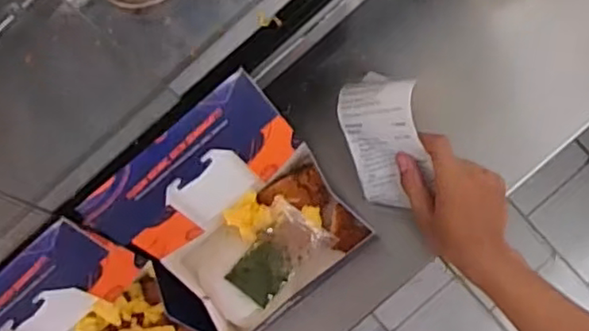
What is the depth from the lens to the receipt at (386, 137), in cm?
60.6
